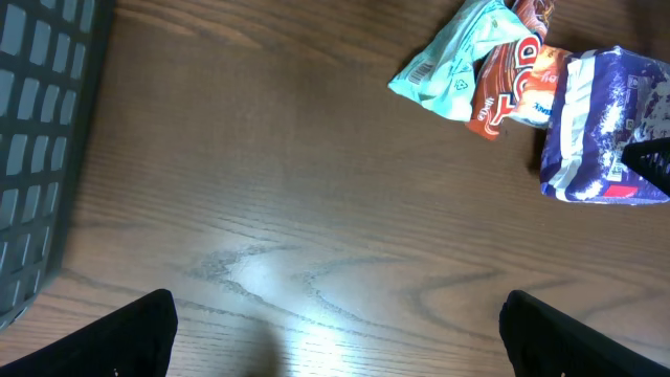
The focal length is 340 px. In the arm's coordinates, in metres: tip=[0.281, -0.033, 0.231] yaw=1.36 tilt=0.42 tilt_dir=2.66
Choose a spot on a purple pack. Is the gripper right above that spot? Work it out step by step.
Purple pack: pixel (610, 111)
Spot straight below the gripper: (306, 209)
Offset right in the image ~ 0.268 m
Offset up in the image ~ 0.094 m
Image right, in the arm's axes = (cos(yaw), sin(yaw)) = (cos(1.36), sin(1.36)) = (0.209, 0.978)
Image up, in the arm's axes = (-sin(yaw), cos(yaw)) = (-0.978, 0.209)
Move = offset right * image right + offset up * image up = 0.268 * (0.209, 0.978) + 0.094 * (-0.978, 0.209) = (-0.036, 0.282) m
New position = tip + move = (0.281, -0.033) + (-0.036, 0.282) = (0.245, 0.249) m
Length of the move = sqrt((-0.036)**2 + 0.282**2) = 0.284 m
Lined up (within 0.02 m)? 0.284 >= 0.02, so no
